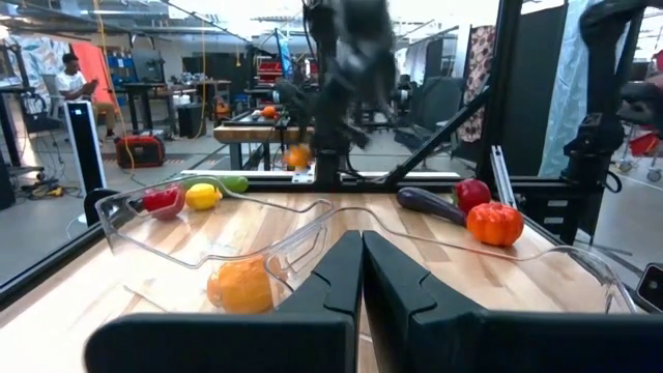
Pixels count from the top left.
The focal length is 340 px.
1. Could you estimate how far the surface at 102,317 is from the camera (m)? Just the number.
0.360
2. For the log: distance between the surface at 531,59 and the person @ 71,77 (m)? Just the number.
4.775
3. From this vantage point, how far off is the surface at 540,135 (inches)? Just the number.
124.0
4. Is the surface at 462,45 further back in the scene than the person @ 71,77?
yes
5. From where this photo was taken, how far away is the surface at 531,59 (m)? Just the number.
3.124
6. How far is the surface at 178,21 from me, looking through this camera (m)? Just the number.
4.383
